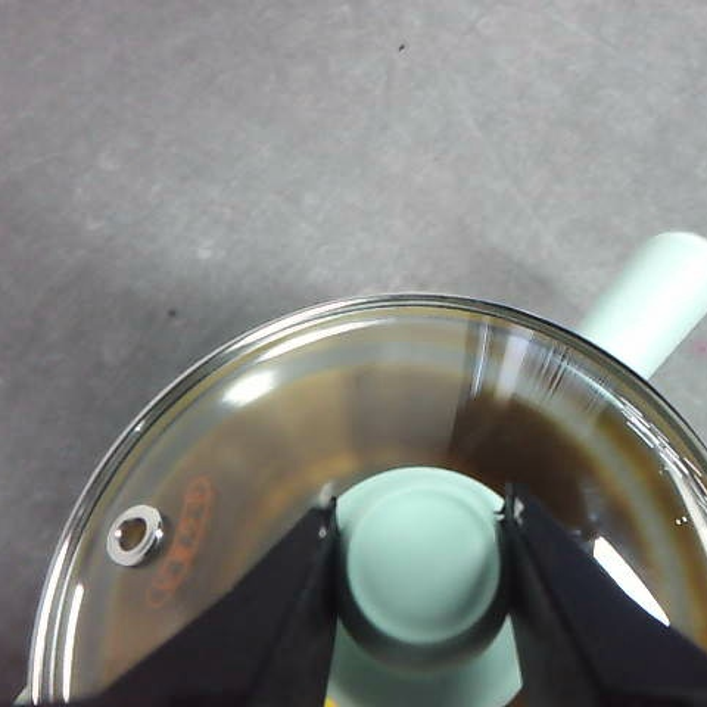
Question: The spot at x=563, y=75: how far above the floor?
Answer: 0.0 cm

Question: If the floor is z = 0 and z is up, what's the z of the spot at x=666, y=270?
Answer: 11.8 cm

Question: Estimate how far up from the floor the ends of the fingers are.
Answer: 18.6 cm

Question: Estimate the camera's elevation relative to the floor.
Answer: 31.1 cm

